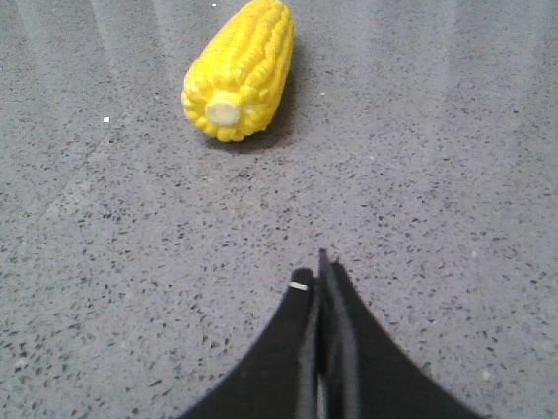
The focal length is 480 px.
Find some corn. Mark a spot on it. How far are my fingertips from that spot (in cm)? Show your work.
Where the fingertips would meet: pixel (324, 304), depth ≈ 11.7 cm
Corn: pixel (235, 83), depth ≈ 23.8 cm
Ahead = object depth − fingertip depth = 23.8 − 11.7 = 12.1 cm
Right of the fingertips ≈ -4.1 cm
Down from the fingertips ≈ -7.5 cm
Total distance = √(ahead² + right² + down²) = √(12.1² + (-4.1)² + (-7.5)²) = 14.8 cm
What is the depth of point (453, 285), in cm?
18.2
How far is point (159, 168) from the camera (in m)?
0.248
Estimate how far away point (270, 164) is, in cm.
25.0
